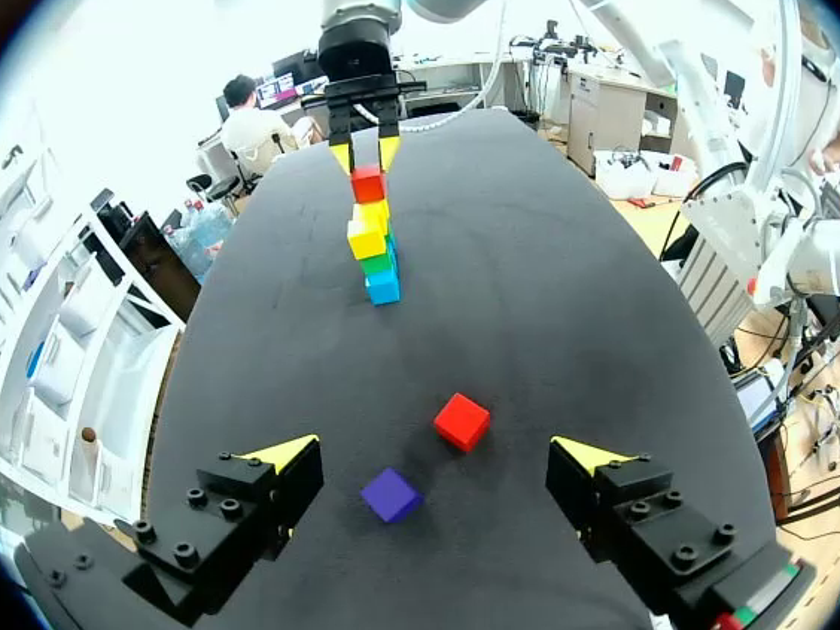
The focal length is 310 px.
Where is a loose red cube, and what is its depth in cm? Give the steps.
Position in the image: (462, 420)
Edge pixels: (442, 407), (482, 437)
Apparent size = √((482 − 442)² + (437 − 407)²) = 50 px
True size ≈ 3.7 cm
Distance = focal length × true size ÷ apparent size = 310 × 3.7 ÷ 50 = 22.9 cm
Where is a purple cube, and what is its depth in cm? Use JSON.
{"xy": [390, 495], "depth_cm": 19.6}
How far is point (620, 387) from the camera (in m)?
0.243
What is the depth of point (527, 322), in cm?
30.0
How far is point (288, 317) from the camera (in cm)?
35.2
